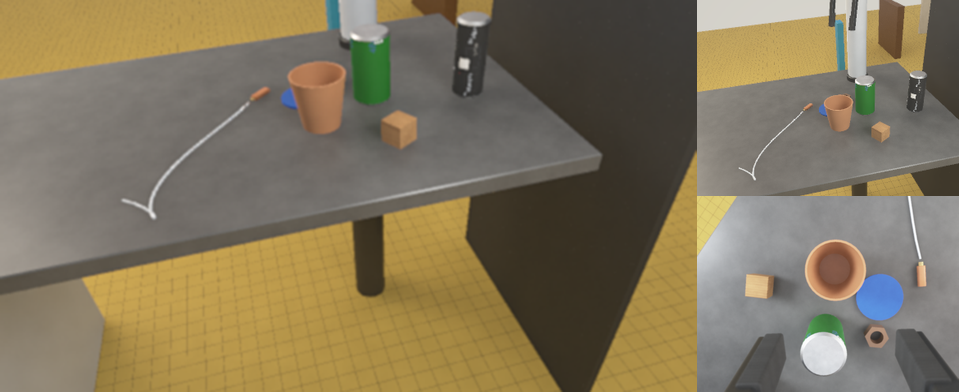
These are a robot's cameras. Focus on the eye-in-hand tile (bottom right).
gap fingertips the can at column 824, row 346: 20.3 centimeters.
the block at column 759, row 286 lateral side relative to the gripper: Left.
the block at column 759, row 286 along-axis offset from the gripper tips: 26.7 centimeters.
